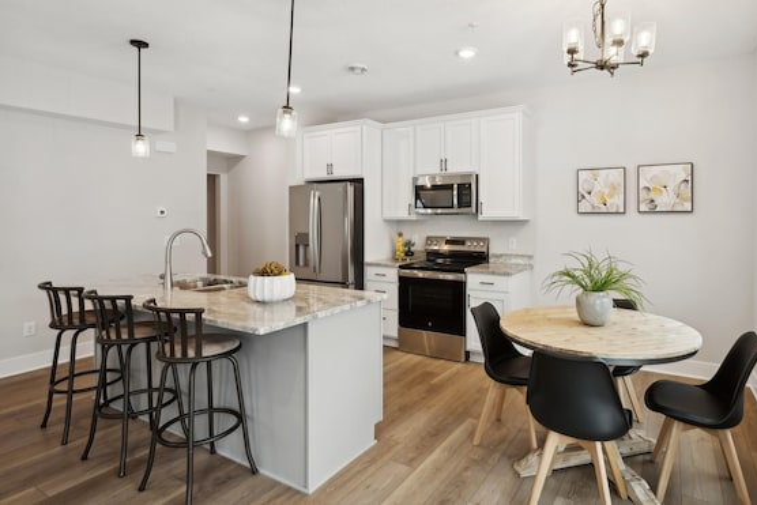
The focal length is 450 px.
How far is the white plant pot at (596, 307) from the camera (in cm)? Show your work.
Edges: (575, 308), (613, 308)
Physical span ≈ 19.7 cm
Span in pixels = 613 - 575 = 38 px
Distance from the camera = focal length · physical span / span in pixels = 450 · 19.7 / 38 = 233.3 cm
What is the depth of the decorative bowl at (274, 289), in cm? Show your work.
Edges: (247, 289), (296, 287)
Physical span ≈ 26.1 cm
Span in pixels = √((296 - 247)² + (289 - 287)²) = 49 px
Distance from the camera = focal length · physical span / span in pixels = 450 · 26.1 / 49 = 239.7 cm
